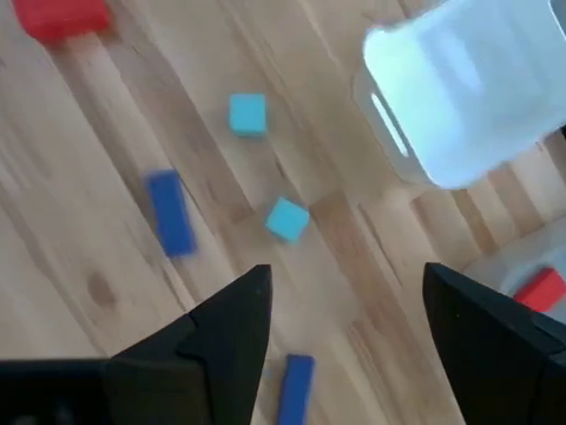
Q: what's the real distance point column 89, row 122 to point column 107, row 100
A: About 0.025 metres, straight-line.
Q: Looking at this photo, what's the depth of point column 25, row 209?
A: Close to 0.350 metres.
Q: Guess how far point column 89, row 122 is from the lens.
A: It's roughly 0.352 metres from the lens.
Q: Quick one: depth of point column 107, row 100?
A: 0.353 metres.
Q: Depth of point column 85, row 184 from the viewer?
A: Approximately 0.352 metres.
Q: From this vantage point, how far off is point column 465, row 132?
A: Looks like 0.367 metres.
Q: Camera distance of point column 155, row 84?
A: It's about 0.355 metres away.
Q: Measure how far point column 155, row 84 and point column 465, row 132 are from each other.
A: Approximately 0.299 metres.
